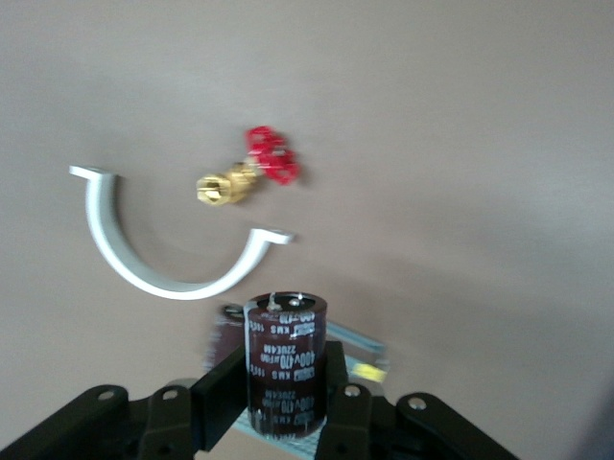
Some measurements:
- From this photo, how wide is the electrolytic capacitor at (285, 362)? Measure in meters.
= 0.028
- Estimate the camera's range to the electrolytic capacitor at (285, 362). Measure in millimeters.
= 126
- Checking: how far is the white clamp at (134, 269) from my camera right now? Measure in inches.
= 13.5
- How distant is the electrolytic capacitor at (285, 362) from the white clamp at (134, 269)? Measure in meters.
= 0.266
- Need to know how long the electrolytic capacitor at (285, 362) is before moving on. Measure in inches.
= 2.0
